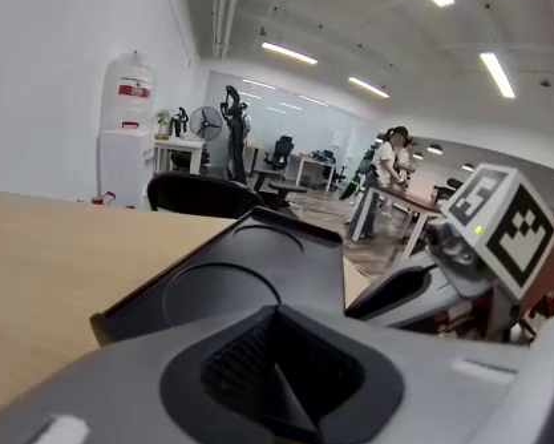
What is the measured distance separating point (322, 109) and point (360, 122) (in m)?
1.17

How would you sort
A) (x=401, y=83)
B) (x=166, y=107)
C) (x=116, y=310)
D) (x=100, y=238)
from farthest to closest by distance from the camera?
(x=401, y=83)
(x=166, y=107)
(x=100, y=238)
(x=116, y=310)

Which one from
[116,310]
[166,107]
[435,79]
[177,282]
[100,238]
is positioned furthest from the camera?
[435,79]

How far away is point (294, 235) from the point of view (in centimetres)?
25.6

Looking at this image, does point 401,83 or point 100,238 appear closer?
point 100,238

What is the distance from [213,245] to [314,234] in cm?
14.1

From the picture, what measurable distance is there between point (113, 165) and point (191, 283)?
1.28 m

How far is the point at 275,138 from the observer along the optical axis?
15.109 ft

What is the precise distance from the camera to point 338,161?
5.14 metres

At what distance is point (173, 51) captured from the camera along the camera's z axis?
1733 mm

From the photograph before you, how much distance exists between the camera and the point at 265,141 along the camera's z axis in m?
4.57

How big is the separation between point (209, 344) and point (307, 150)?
5230 mm

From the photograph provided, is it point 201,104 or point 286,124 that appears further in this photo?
point 286,124

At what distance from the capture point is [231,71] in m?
3.79

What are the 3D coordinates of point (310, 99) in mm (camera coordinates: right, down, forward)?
(837, -3011, 4388)

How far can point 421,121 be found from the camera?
376.5 cm

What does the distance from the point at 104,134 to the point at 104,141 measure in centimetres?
3.9

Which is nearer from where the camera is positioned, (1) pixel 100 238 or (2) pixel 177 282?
(2) pixel 177 282

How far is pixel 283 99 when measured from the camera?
14.038 ft

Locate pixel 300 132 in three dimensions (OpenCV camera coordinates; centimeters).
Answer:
(60.8, -223.1, 468.5)

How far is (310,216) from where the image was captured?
2.93 m

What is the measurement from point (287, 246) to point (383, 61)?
17.993 ft

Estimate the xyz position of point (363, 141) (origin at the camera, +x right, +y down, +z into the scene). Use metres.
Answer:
(2.394, -2.195, 5.043)
